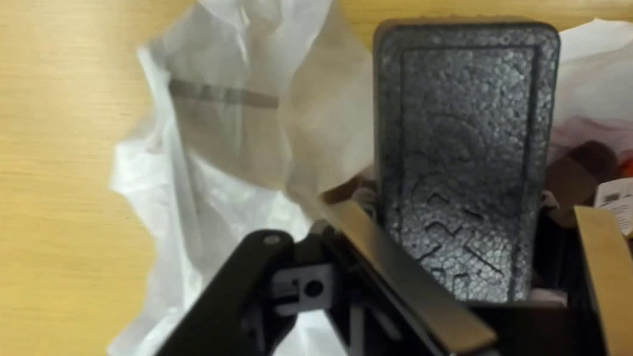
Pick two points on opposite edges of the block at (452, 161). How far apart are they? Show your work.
Physical span ≈ 5.0 cm
Endpoints: (375, 161), (545, 161)
Span in the image = 545 − 375 = 170 px
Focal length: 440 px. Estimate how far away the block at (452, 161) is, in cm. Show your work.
Distance = focal length × physical span / span in the image = 440 × 5.0 / 170 = 12.9 cm
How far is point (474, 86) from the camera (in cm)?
12.4
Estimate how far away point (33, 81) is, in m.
0.314
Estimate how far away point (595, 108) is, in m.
0.280
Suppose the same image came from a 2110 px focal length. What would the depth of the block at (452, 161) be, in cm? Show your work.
Distance = focal length × physical span / span in the image = 2110 × 5.0 / 170 = 62.1 cm
